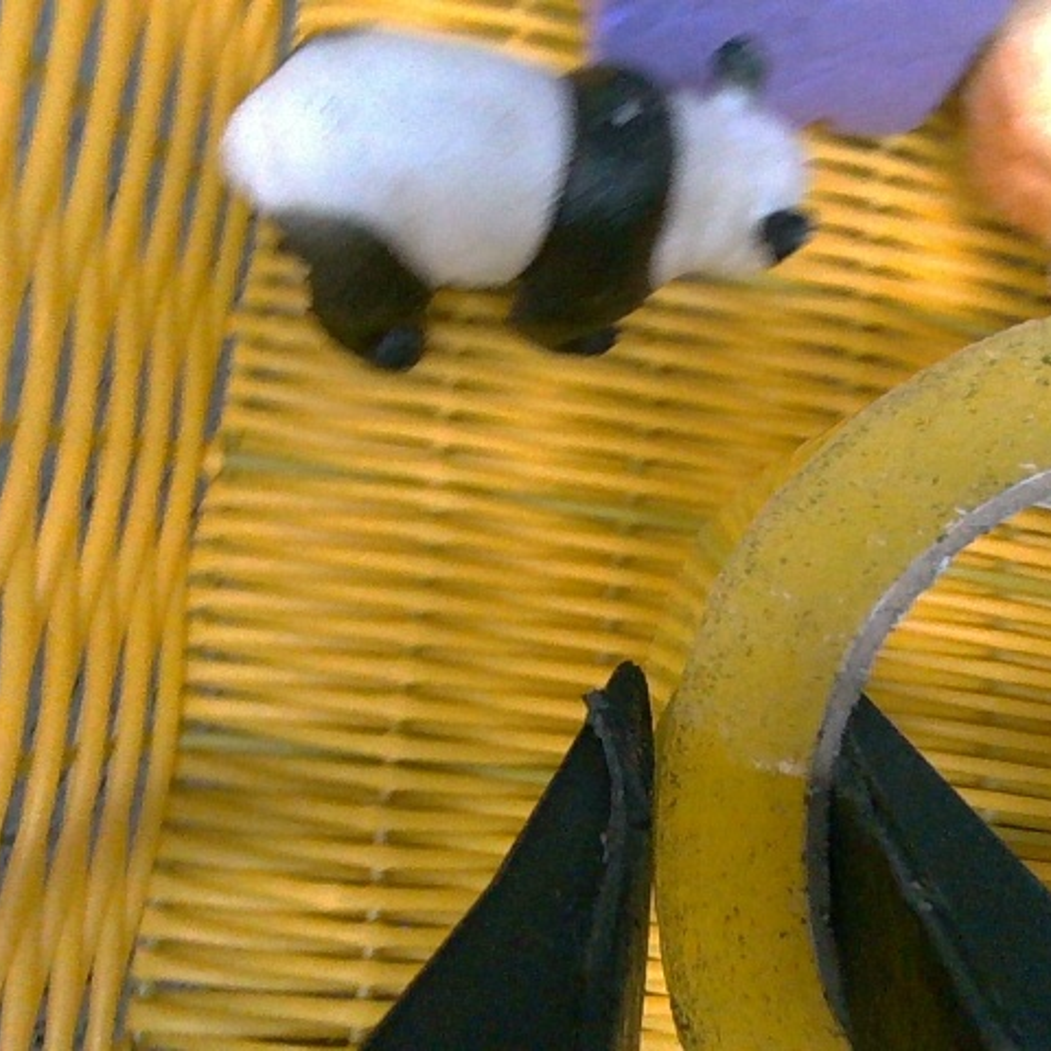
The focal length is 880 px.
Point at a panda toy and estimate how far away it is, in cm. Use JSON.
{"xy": [515, 185], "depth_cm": 10.8}
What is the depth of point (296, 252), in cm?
11.8
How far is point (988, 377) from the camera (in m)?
0.086
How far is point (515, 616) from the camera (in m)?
0.145
